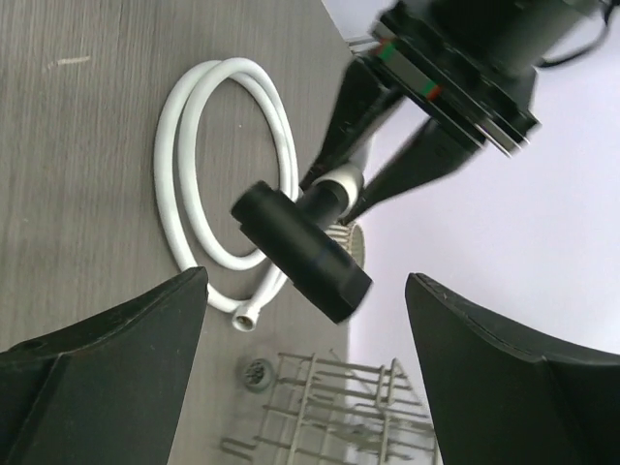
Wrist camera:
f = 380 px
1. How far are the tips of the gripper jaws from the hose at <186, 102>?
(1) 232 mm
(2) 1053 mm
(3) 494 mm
1
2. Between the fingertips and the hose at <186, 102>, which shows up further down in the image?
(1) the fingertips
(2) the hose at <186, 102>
1
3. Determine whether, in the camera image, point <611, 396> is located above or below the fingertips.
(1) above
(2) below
2
